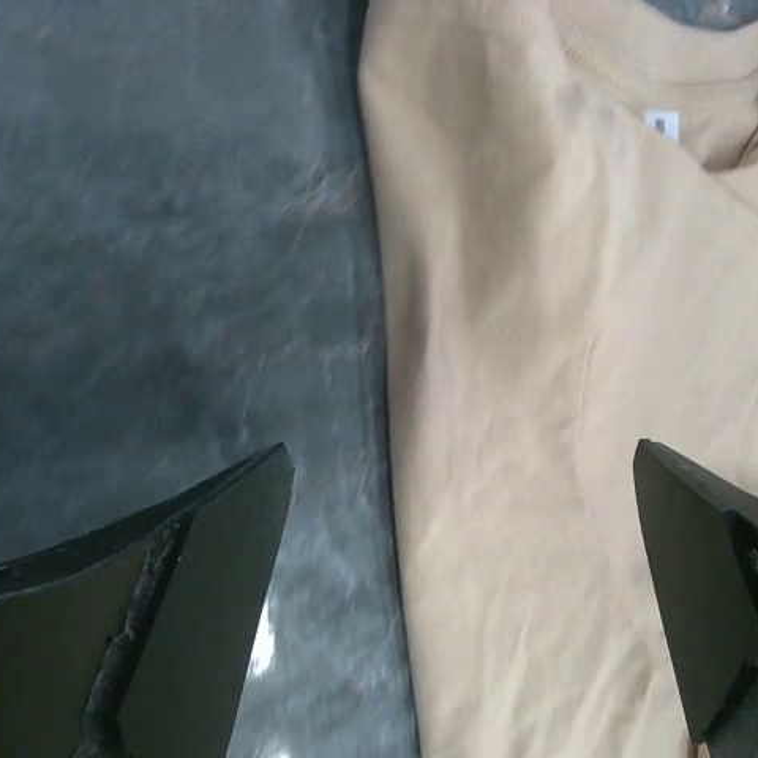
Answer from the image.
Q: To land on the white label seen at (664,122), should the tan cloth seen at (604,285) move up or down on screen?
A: Up
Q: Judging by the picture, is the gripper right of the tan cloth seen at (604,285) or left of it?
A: Left
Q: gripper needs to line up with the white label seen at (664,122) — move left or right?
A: Right
